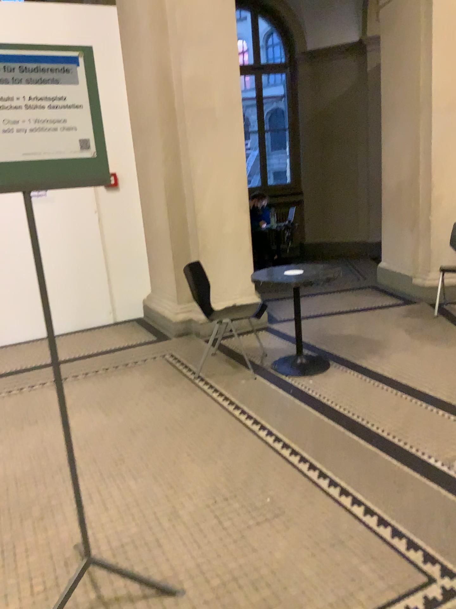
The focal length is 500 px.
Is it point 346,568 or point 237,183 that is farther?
point 237,183

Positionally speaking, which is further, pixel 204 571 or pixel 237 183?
pixel 237 183

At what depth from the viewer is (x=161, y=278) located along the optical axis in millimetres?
4934

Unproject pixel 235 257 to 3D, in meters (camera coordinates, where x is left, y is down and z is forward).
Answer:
(-0.08, -0.38, 4.75)

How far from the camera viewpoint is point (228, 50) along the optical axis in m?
4.34

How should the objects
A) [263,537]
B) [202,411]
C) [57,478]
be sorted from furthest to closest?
[202,411]
[57,478]
[263,537]

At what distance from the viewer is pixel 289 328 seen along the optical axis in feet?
15.0

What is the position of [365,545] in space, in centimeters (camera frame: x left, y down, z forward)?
(-53, 93, 191)

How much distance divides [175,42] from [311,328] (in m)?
2.71

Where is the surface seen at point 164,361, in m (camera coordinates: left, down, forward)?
(0.51, 0.51, 4.04)

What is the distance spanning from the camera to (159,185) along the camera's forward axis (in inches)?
181

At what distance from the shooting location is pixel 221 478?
2416 mm

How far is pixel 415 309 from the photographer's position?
15.7 ft

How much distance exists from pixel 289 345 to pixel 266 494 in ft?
6.56

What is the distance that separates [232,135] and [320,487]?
10.7 feet

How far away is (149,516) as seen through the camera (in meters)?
2.17

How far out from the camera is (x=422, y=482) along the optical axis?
2.25 metres

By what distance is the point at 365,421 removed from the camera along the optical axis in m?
2.83

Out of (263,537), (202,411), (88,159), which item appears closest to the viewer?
(88,159)

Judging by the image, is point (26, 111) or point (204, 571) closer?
point (26, 111)

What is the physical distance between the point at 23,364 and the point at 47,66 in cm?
342

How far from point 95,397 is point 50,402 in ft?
1.01

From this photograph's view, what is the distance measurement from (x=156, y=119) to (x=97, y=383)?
2.33 metres
